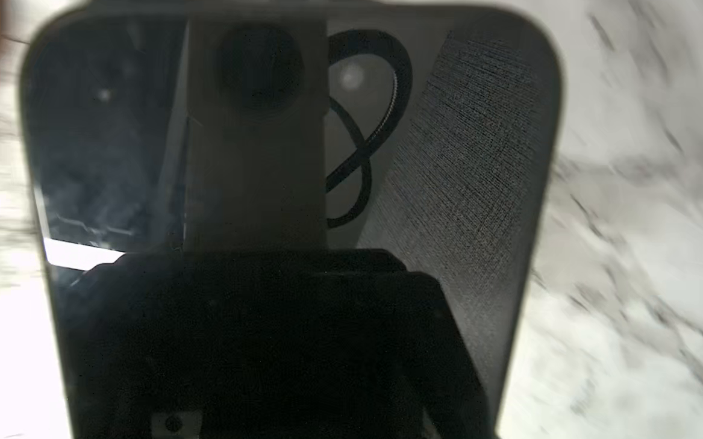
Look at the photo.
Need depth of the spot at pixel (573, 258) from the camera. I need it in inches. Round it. 9 inches
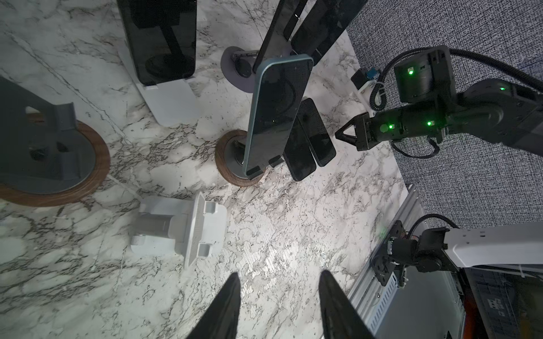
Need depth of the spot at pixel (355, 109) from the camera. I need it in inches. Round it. 23 inches
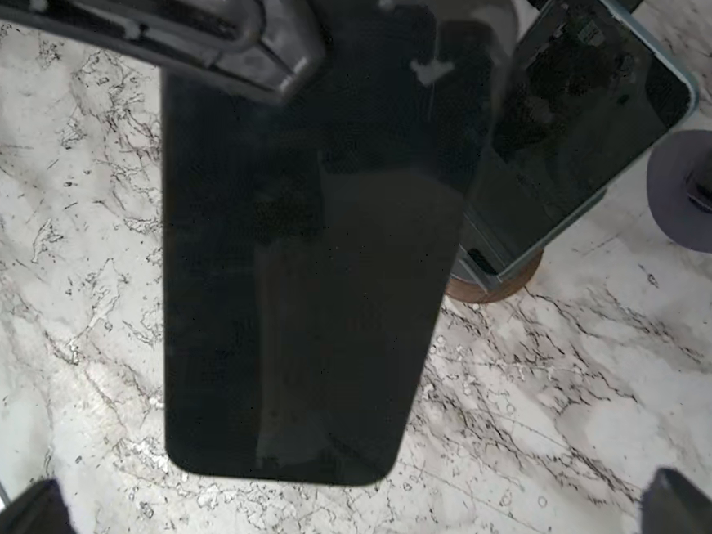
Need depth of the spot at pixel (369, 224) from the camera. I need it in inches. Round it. 5 inches
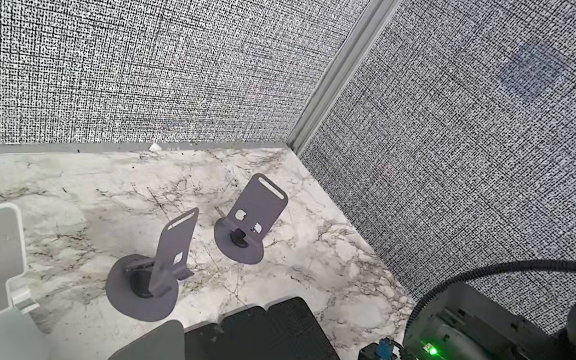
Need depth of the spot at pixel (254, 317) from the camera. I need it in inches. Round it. 18 inches
